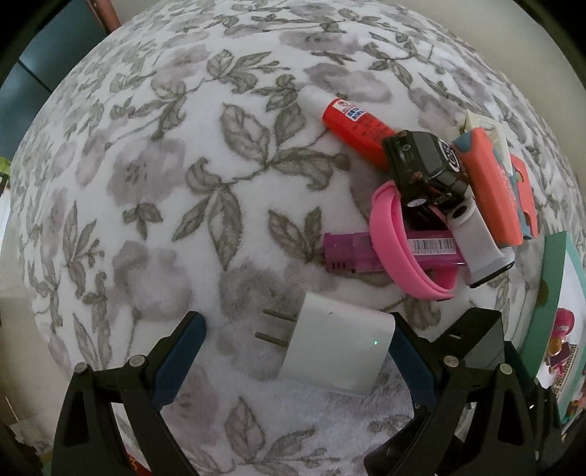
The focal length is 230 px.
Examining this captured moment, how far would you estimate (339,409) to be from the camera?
104 mm

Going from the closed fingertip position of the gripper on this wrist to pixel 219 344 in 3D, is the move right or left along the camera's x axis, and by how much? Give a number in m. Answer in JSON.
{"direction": "left", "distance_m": 0.039}

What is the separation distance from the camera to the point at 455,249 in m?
0.090

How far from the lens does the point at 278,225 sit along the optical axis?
118 millimetres

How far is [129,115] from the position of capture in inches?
5.22

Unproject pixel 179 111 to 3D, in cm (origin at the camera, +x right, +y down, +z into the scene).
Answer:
(-8.5, -10.6, 13.0)

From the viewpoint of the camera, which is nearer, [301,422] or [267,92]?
[301,422]

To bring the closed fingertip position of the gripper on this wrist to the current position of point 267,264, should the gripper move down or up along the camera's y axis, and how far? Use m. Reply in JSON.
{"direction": "up", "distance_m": 0.028}

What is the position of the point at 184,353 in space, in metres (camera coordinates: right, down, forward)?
(-0.048, 0.046, 0.086)

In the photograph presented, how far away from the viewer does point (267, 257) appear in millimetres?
116

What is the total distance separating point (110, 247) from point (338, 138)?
167 millimetres

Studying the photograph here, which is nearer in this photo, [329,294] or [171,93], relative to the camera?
[329,294]

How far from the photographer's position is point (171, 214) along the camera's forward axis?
0.119 m

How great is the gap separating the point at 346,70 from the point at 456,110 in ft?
0.345

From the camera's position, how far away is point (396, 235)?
0.290ft

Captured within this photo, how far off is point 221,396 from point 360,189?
0.143 m

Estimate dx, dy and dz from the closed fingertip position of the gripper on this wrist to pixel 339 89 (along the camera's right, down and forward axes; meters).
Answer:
(0.035, -0.153, 0.000)

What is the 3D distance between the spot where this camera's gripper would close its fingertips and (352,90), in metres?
0.161

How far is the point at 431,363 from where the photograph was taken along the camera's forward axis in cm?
6.6

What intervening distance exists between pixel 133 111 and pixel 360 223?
209 millimetres

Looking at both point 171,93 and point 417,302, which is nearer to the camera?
point 417,302

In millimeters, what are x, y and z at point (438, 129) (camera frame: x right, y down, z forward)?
(112, -94, 127)

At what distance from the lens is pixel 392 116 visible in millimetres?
128

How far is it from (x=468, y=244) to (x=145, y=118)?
0.769ft

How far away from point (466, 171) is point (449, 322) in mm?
90
